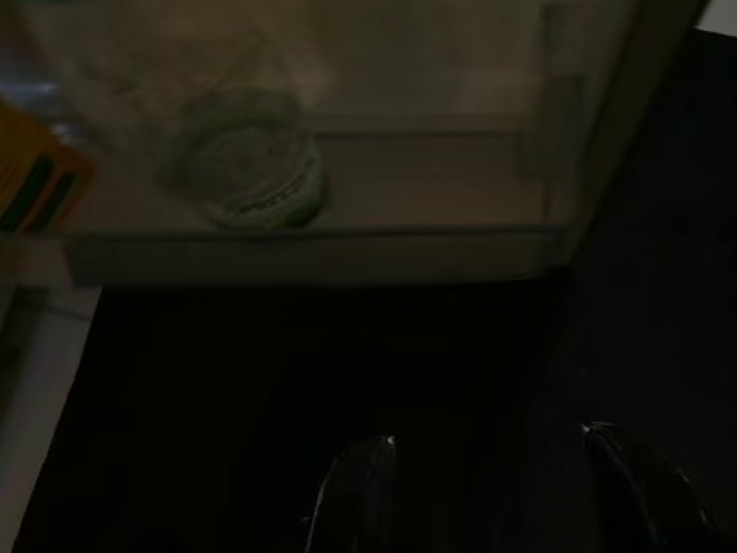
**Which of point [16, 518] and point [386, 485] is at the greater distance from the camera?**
point [16, 518]

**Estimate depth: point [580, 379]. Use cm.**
roughly 65.3 centimetres

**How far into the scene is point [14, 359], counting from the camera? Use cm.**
roughly 70.2 centimetres

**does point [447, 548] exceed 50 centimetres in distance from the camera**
yes

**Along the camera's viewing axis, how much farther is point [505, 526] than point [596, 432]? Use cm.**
roughly 52.5 centimetres

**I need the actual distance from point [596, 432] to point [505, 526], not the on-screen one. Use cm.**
roughly 57.4 centimetres

